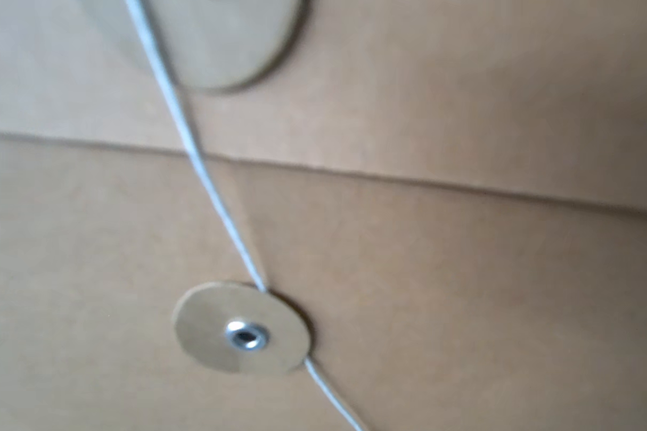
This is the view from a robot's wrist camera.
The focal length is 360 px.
Width-wise, the small disc located at (241, 330) comes in at 0.029 meters.
From the lens, the small disc located at (241, 330) is about 0.072 meters away.
